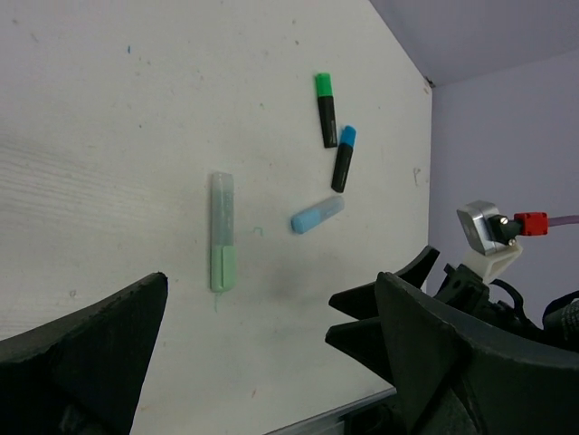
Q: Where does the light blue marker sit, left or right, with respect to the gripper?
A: Right
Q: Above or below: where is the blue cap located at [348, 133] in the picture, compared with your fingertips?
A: Above
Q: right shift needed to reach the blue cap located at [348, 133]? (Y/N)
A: Y
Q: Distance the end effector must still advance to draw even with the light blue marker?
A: 227 mm
